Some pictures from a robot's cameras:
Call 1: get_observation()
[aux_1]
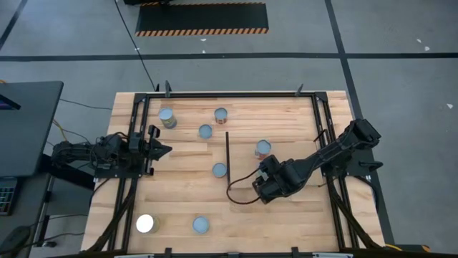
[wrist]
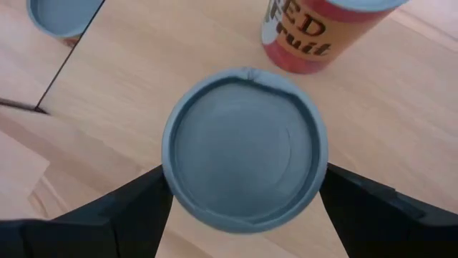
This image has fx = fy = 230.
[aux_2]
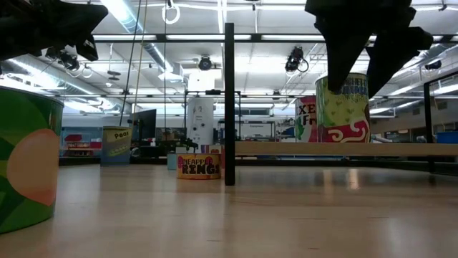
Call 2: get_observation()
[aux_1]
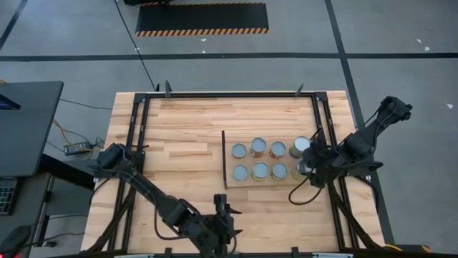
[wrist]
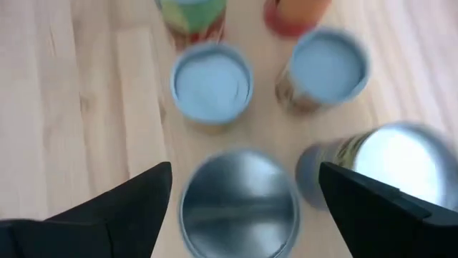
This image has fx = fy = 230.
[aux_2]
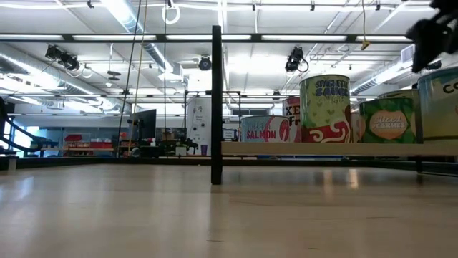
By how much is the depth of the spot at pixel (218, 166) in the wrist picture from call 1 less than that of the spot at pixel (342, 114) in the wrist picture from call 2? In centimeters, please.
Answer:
19 centimeters
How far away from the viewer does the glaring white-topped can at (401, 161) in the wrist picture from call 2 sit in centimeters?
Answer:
13 centimeters
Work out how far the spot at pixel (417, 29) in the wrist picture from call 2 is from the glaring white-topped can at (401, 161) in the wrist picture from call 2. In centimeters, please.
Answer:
28 centimeters
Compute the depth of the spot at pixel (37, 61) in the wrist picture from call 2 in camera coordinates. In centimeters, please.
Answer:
28 centimeters
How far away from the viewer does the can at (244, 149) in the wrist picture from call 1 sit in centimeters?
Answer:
10 centimeters
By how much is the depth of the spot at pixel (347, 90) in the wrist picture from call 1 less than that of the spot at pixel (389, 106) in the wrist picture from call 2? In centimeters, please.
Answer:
10 centimeters
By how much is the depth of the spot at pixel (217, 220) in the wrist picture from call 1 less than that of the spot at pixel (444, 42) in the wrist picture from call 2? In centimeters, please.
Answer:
22 centimeters
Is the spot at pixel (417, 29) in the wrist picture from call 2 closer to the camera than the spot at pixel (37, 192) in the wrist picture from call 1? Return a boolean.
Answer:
false
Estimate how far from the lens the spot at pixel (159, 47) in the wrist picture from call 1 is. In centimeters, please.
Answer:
18 centimeters
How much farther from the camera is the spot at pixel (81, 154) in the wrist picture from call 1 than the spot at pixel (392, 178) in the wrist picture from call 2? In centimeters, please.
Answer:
9 centimeters
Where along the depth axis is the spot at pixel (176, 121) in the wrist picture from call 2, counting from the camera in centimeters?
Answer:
27 centimeters
